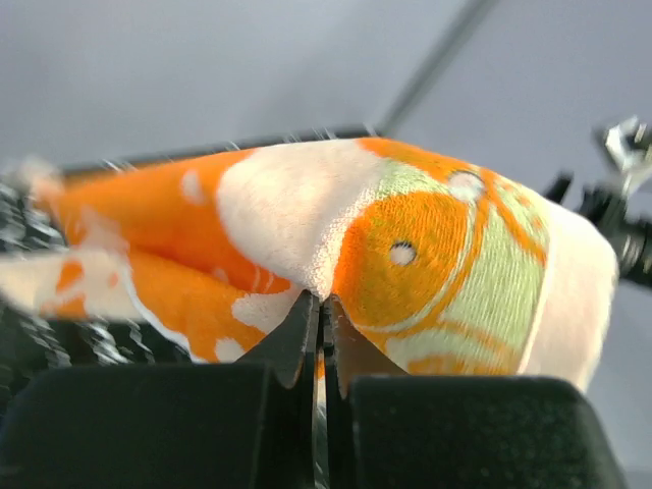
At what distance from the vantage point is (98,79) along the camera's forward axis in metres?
0.526

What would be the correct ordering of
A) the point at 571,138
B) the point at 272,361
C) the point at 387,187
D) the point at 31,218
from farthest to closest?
the point at 571,138 > the point at 31,218 > the point at 387,187 > the point at 272,361

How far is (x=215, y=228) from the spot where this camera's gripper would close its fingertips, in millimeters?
50

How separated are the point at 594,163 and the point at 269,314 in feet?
2.603

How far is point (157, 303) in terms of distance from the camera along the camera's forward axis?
0.165 m

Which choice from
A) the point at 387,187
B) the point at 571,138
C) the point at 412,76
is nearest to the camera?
the point at 387,187

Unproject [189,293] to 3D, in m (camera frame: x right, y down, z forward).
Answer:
(-0.055, 0.018, 0.158)

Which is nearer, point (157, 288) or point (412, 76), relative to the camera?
point (157, 288)

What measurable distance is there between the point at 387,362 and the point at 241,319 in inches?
3.20

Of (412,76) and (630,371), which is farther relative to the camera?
(412,76)

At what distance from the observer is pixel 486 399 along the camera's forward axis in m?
0.033

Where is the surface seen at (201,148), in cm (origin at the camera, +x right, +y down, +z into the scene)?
(-24.1, -19.1, 75.7)

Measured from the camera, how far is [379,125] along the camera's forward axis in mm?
1047

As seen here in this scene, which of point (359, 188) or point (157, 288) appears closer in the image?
point (359, 188)

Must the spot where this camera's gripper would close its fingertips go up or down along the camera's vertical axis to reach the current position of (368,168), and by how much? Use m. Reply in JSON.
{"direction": "up", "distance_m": 0.050}

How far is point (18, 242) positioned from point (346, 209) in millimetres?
598

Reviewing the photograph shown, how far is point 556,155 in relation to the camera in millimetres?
769

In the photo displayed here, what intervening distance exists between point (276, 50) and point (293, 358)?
2.171 ft

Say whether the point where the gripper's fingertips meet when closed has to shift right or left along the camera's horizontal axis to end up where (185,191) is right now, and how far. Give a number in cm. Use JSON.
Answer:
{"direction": "left", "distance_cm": 5.5}

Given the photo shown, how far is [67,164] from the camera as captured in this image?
0.629 metres

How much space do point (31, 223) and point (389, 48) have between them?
69.6 cm

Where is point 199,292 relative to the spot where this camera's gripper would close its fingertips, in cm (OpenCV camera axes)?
(-4.9, -0.2, 0.8)

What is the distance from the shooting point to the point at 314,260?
5.22 inches

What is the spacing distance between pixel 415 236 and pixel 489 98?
820 millimetres

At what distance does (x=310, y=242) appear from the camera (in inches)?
5.33

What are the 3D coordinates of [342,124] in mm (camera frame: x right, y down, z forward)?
(37, -298, 958)

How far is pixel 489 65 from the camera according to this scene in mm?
816
